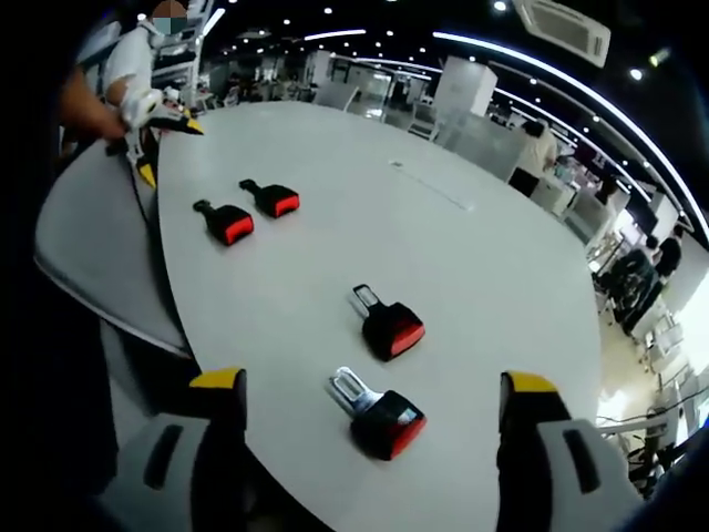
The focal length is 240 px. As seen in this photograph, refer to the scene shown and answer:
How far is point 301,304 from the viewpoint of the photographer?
9.63 inches

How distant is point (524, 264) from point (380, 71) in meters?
6.145

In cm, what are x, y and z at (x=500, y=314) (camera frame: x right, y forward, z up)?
(19.9, 29.6, -6.3)

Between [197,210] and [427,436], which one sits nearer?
[427,436]

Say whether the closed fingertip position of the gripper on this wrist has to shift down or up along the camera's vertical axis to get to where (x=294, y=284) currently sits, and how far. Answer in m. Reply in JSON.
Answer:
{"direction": "up", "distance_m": 0.046}

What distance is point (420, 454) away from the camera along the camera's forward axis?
0.155 meters

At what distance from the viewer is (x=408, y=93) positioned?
171.62 inches

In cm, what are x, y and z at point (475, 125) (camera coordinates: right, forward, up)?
(58.6, 95.0, 75.7)

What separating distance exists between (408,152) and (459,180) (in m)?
0.227

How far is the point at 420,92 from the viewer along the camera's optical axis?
4.221 meters

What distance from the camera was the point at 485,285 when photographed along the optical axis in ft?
1.092

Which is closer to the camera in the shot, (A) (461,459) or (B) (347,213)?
(A) (461,459)

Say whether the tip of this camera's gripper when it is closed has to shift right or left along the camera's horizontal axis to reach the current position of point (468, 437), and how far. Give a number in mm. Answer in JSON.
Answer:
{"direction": "right", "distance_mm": 99}

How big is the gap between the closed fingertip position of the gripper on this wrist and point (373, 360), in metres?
0.095

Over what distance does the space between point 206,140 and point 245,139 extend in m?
0.163

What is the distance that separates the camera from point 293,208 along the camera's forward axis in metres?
0.352

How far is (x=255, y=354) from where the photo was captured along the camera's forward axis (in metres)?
0.193

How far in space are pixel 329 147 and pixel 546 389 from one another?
2.406 ft

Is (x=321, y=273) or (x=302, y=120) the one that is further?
(x=302, y=120)

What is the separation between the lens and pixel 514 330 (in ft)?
0.917

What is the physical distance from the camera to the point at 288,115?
980mm

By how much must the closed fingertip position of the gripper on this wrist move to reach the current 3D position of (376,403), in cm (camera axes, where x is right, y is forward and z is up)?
(0.6, 4.2, -4.6)

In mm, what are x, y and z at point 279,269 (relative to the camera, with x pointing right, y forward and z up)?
(-101, 270, 1)

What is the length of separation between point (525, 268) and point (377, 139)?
2.424 ft

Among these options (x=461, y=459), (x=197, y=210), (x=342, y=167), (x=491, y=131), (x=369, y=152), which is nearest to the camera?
(x=461, y=459)

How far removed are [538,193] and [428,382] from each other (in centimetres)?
279.7

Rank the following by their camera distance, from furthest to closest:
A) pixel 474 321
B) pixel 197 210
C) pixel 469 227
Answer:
pixel 469 227
pixel 197 210
pixel 474 321
